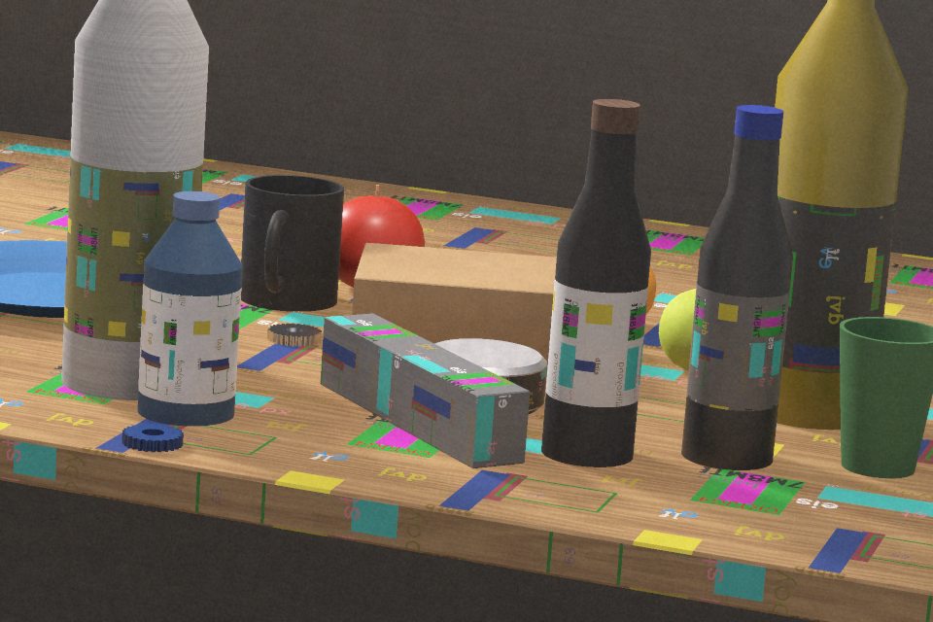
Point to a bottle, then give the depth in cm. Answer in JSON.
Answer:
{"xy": [741, 308], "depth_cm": 190.4}

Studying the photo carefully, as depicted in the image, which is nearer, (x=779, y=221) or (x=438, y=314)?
(x=779, y=221)

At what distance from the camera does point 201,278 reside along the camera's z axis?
1917mm

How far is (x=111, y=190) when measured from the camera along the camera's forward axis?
1.956 metres

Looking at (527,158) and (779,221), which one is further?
(527,158)

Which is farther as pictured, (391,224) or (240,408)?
(391,224)

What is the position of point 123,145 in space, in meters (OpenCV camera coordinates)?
(-0.223, -0.108, 1.947)

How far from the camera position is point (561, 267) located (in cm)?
190.1

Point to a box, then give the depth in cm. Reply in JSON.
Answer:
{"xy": [426, 390], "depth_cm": 193.5}

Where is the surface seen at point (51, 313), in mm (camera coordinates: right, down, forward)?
(-301, 2, 2176)

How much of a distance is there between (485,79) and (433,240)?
230 millimetres

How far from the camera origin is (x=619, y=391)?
1.907 metres

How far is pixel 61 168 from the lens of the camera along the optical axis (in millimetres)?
2711

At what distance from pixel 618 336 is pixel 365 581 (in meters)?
0.992

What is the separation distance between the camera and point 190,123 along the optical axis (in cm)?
196.3

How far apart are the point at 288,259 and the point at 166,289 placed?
330mm

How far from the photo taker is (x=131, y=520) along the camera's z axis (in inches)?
114.36

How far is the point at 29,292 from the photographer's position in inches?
88.18

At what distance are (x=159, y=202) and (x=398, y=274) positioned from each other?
24.7cm
